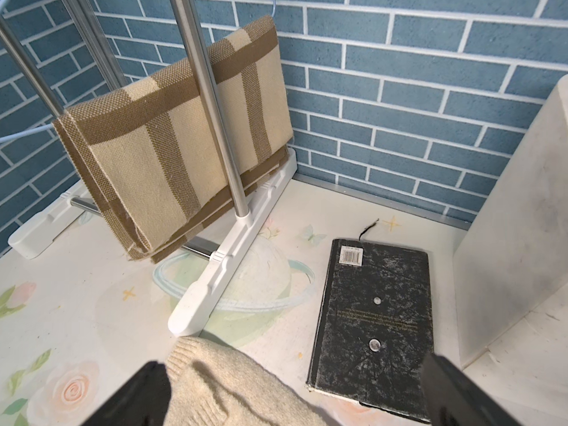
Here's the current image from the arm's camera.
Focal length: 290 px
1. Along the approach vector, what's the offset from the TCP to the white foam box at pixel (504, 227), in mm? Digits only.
214
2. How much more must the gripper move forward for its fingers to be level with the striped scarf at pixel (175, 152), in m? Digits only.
0.270
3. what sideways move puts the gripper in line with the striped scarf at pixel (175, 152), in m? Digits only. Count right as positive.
-0.136
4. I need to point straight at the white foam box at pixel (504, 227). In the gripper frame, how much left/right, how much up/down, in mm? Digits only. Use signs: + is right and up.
(+236, -75)
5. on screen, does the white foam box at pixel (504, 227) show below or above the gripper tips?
above
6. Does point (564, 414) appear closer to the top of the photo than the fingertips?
no
